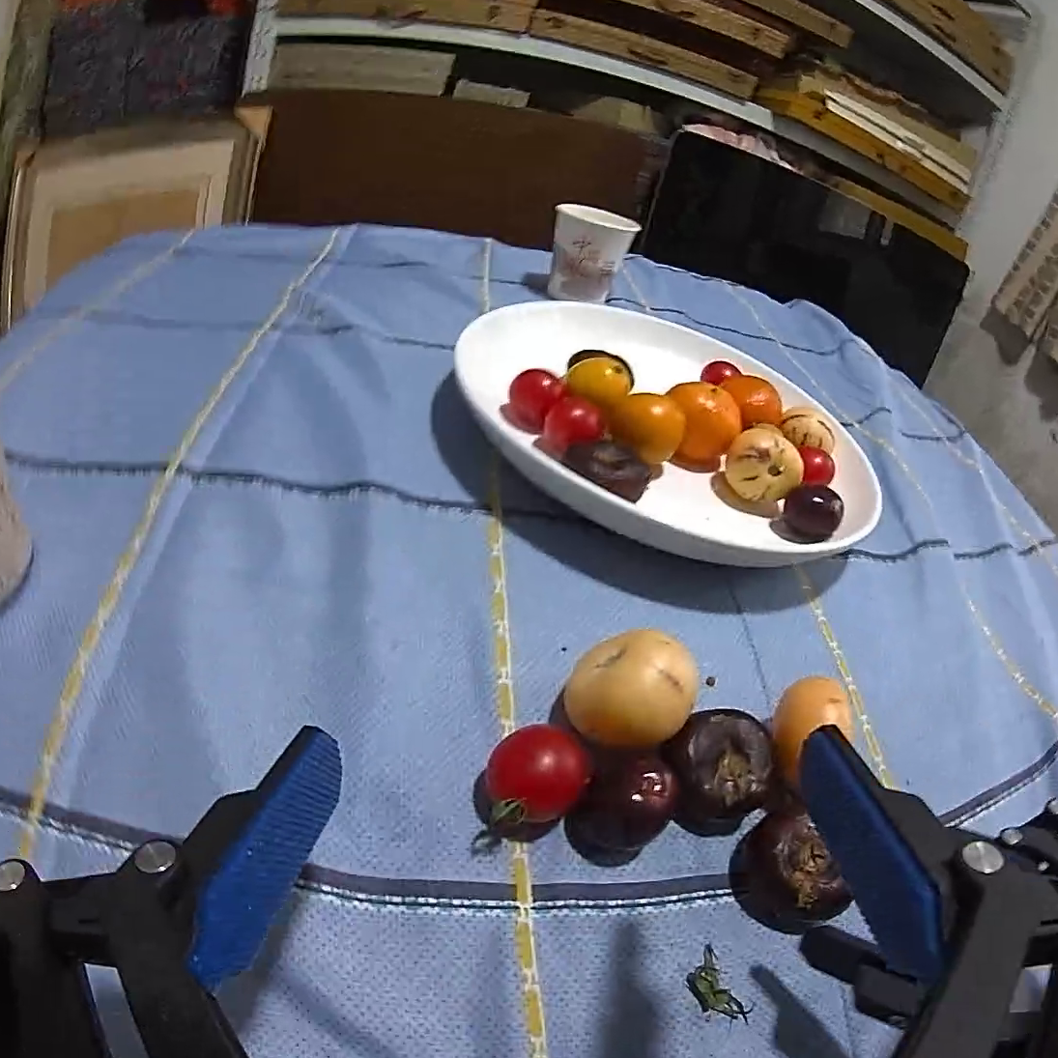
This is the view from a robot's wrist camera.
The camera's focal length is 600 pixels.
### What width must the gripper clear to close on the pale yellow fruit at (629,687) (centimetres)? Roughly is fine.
4 cm

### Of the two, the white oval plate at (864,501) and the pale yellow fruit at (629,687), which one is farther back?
the white oval plate

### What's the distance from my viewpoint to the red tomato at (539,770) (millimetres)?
157 mm

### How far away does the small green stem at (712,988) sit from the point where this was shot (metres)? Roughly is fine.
0.14 m

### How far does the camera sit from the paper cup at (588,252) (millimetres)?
446 mm

